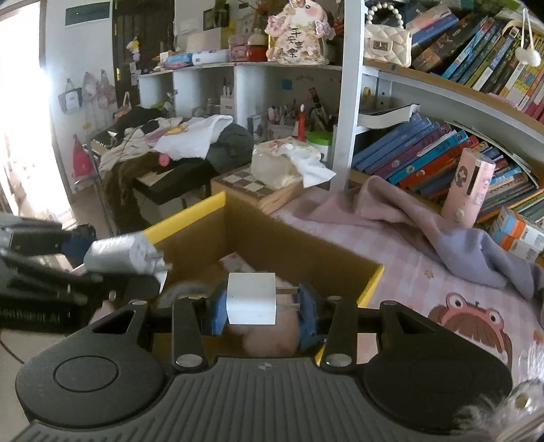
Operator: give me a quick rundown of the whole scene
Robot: Black gripper parts fill the foreground, with an open yellow box of assorted items just behind them on a light tabletop. A bunched-up purplish cloth lies on the right of the table near shelves full of books. Further back there's a cluttered area with fabric piled up and a plush toy on top of a white shelf.
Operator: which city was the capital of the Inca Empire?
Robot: Cusco
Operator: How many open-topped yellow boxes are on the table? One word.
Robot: One
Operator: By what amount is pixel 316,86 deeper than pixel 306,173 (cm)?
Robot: Approx. 35.0 centimeters.
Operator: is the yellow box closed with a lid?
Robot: No, the top of the yellow box is open.
